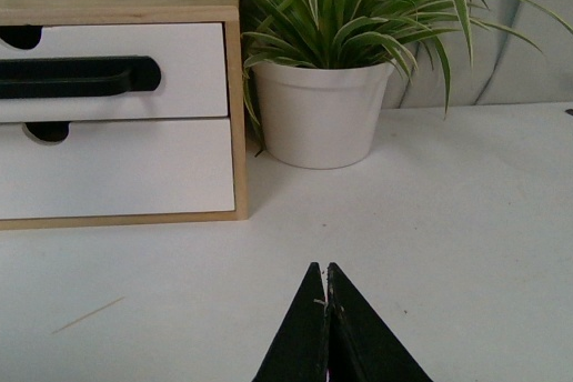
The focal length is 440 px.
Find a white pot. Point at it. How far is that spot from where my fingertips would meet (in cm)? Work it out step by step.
Where the fingertips would meet: pixel (310, 272), depth ~ 10.0 cm
White pot: pixel (318, 112), depth ~ 49.2 cm
Ahead = object depth - fingertip depth = 49.2 - 10.0 = 39.2 cm
Right of the fingertips ~ 3.9 cm
Down from the fingertips ~ -9.0 cm
Straight-line distance = sqrt(ahead**2 + right**2 + down**2) = sqrt(39.2**2 + 3.9**2 + (-9.0)**2) = 40.4 cm
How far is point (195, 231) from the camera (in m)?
0.440
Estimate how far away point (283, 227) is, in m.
0.446
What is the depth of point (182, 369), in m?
0.309
